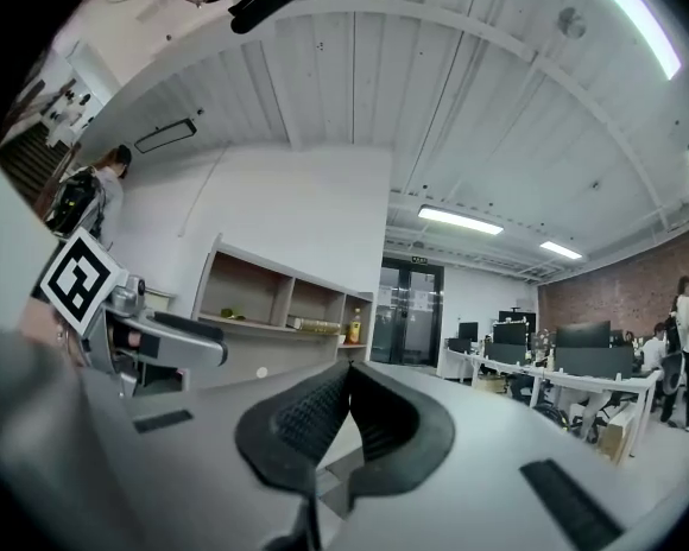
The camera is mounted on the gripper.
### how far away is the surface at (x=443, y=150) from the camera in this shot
approx. 1.47m

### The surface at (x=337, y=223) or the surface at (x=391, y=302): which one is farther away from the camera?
the surface at (x=391, y=302)

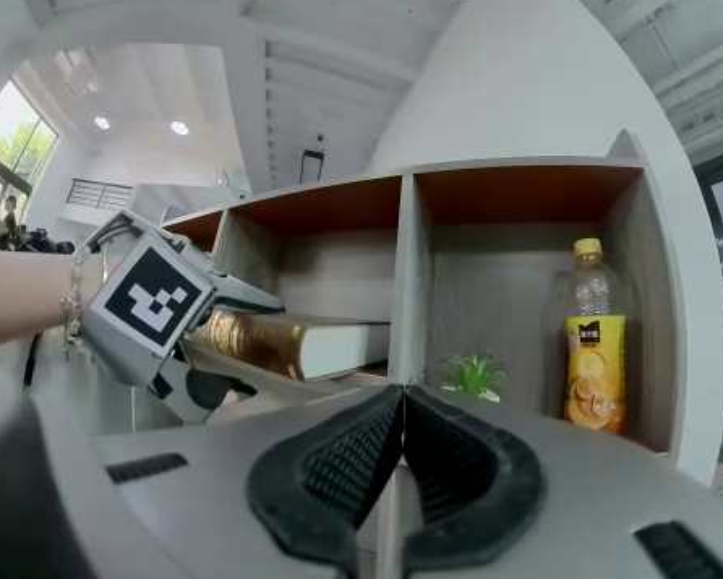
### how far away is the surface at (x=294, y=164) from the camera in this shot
approx. 2.71m

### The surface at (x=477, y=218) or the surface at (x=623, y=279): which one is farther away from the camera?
the surface at (x=477, y=218)

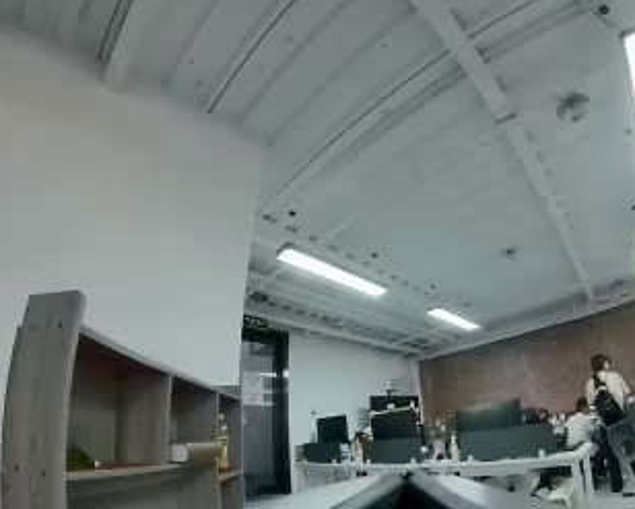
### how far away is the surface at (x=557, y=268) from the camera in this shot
approx. 3.26m

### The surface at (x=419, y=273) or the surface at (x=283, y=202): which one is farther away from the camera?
the surface at (x=419, y=273)

